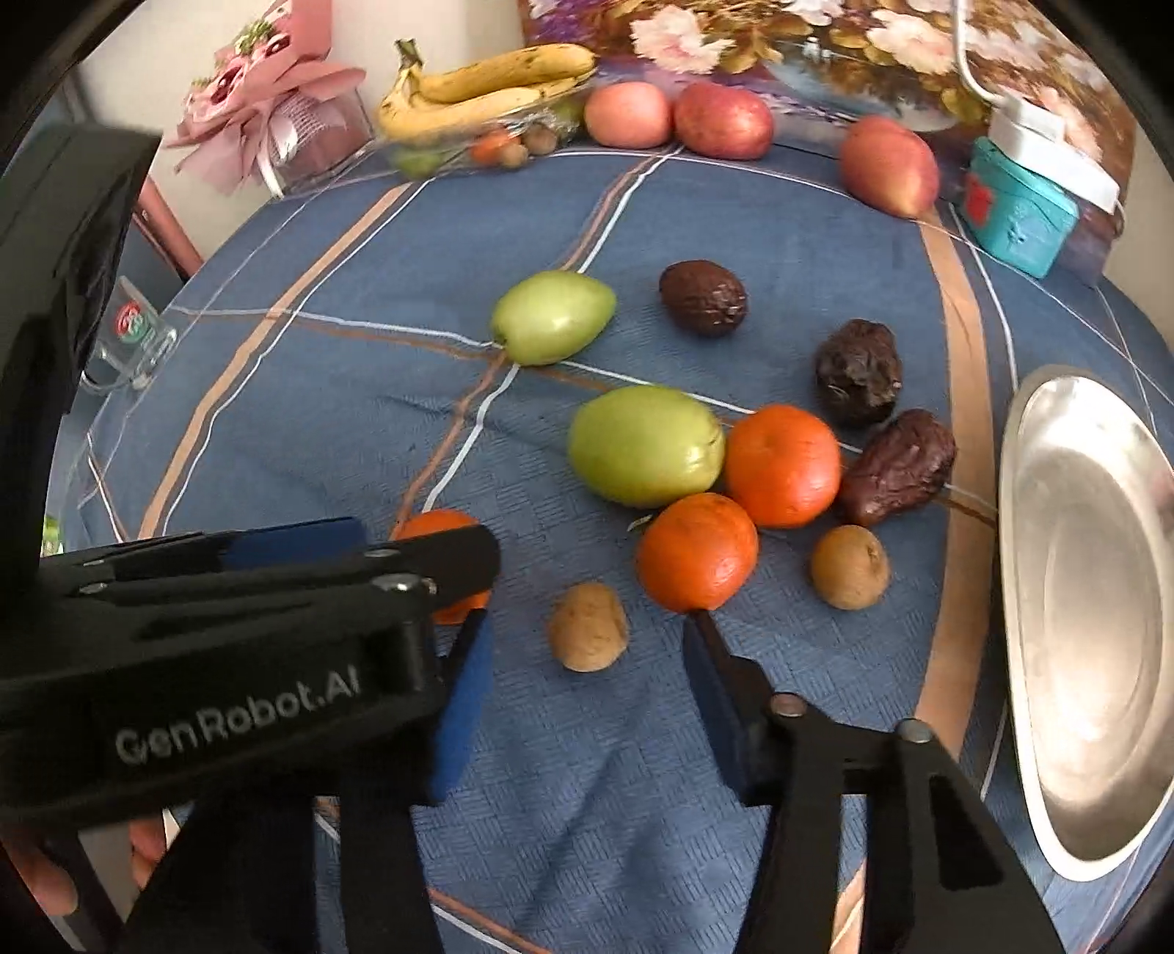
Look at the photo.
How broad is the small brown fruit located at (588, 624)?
2.2 centimeters
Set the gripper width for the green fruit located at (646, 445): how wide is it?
4.8 centimeters
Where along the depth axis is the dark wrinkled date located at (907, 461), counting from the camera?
11.7 centimeters
